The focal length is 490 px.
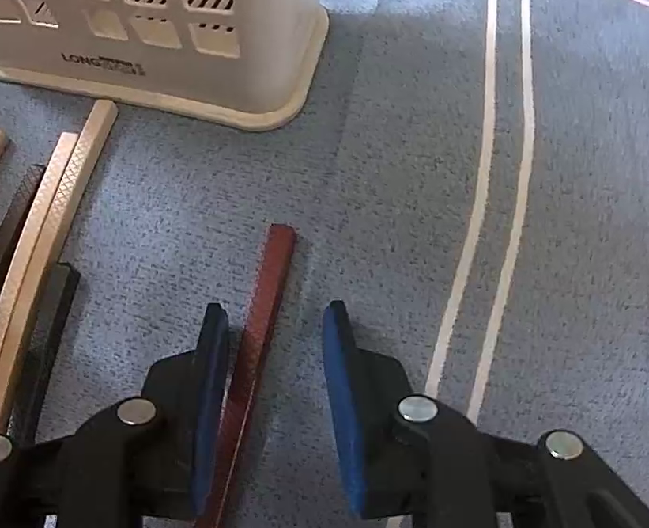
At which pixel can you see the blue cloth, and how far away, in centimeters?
[445, 173], 14.0 centimeters

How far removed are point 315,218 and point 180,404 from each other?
68 mm

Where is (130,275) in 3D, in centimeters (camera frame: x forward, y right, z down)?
(12.8, -5.3, 0.4)

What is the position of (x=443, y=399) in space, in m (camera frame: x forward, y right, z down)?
(0.123, 0.031, 0.036)

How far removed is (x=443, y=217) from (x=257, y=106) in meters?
0.064

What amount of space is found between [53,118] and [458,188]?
13.3cm

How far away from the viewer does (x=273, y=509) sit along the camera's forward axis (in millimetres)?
114

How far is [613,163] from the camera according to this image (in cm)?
14.4

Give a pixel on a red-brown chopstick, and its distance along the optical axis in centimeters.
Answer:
[239,395], 12.0 centimeters

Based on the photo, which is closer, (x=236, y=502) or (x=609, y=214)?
(x=236, y=502)

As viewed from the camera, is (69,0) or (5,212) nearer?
(69,0)

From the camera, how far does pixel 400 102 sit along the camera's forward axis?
5.72 inches

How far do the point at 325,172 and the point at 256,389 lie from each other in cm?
6.4

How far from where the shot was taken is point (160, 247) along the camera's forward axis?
0.131 m

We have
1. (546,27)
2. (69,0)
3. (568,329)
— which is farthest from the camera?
(546,27)

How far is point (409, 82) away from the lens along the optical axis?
0.147 m

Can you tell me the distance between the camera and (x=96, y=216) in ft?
0.432

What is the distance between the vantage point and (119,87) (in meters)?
0.140

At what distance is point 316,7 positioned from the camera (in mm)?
147
